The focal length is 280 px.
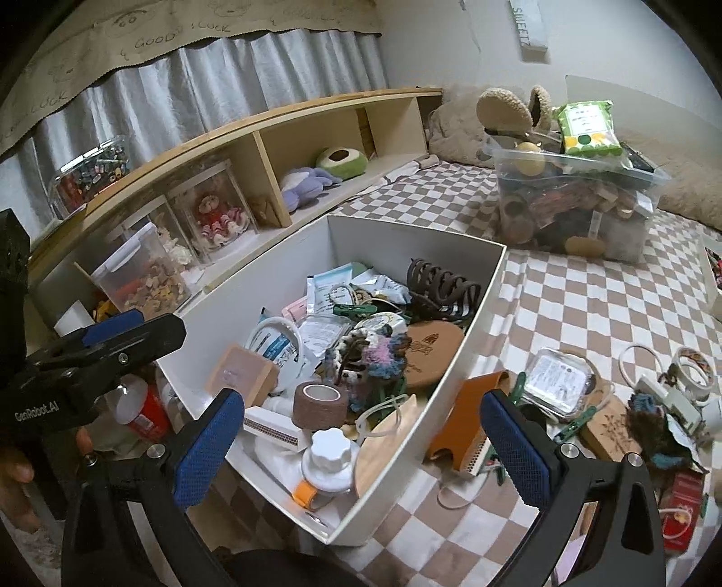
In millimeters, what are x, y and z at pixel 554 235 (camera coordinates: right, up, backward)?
(361, 141, -422)

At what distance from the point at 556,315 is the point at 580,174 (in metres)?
0.25

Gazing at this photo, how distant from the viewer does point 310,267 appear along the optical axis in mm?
402

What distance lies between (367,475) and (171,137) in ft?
2.98

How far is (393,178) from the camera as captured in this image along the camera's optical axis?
0.81 metres

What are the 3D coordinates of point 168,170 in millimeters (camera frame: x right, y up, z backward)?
(-356, 255, -366)

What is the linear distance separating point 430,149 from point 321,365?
3.278 ft

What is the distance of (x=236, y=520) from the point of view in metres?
0.20

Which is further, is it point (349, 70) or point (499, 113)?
point (349, 70)

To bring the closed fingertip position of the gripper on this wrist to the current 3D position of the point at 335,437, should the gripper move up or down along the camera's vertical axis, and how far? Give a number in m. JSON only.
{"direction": "down", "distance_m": 0.054}

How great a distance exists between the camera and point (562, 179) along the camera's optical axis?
0.34 metres

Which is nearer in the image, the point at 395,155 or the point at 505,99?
the point at 505,99

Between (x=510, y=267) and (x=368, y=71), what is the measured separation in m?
1.20

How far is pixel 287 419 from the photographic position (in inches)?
8.23

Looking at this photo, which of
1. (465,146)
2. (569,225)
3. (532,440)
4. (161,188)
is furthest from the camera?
(465,146)

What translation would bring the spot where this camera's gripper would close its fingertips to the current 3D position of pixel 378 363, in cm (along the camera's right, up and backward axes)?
(1.0, -0.4, -8.0)

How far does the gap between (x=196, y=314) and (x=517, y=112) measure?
0.55m

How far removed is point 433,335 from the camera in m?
0.27

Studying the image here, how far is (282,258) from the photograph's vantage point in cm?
35.4

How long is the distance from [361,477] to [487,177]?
0.87 m

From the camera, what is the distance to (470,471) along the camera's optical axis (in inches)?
7.38

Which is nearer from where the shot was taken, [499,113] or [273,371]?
[273,371]

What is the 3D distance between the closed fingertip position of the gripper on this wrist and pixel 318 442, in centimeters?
8.2

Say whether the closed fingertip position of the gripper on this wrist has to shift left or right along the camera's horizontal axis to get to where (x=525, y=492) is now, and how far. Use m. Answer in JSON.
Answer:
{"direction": "right", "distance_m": 0.049}

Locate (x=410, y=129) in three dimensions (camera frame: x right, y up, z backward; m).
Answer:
(0.186, 0.712, -0.922)

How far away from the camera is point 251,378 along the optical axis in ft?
0.82

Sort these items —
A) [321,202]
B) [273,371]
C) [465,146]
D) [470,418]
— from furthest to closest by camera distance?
1. [465,146]
2. [321,202]
3. [273,371]
4. [470,418]
